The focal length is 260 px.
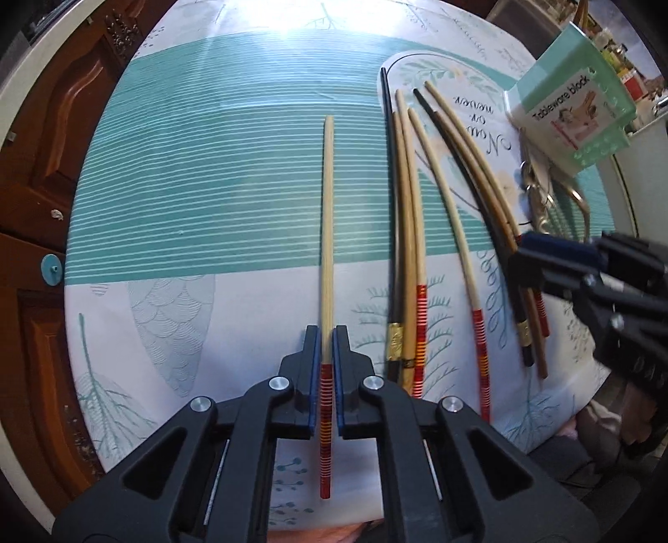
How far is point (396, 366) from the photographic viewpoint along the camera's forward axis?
127 millimetres

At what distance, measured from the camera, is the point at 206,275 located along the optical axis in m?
0.12

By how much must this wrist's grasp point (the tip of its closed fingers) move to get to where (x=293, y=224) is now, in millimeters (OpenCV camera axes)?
(-18, -55, 5)

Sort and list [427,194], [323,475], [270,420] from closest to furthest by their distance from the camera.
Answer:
[270,420] < [323,475] < [427,194]

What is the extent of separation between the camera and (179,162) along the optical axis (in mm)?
132

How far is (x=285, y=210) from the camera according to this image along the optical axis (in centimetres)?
13.6

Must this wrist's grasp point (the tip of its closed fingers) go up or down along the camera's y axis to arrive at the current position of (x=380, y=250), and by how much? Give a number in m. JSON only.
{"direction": "up", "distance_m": 0.042}

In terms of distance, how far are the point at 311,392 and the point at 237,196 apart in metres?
0.11

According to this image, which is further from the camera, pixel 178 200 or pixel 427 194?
pixel 427 194

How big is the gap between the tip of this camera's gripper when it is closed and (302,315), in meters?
0.02

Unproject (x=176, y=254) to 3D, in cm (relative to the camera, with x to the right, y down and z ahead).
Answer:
(-8.4, -0.5, 12.4)

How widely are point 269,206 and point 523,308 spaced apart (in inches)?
7.27

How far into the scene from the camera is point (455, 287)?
0.468 ft

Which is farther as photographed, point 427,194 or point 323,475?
point 427,194

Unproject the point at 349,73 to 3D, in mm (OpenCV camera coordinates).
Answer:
(16, -149, 161)

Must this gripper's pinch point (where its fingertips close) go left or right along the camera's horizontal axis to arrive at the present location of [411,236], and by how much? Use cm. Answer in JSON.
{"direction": "right", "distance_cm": 4.6}

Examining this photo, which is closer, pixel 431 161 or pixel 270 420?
pixel 270 420

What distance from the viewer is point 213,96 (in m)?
0.14

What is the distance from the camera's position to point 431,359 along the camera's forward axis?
133mm

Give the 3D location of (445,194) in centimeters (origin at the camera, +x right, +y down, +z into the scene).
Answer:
(7.5, -4.4, 14.9)

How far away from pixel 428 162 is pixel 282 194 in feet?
0.33

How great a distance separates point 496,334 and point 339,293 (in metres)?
0.11

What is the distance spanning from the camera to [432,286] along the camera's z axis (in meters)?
0.14

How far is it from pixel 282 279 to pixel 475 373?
5.30 inches

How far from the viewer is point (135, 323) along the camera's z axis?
114mm

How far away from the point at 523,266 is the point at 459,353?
65mm

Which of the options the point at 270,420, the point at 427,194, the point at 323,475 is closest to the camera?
the point at 270,420
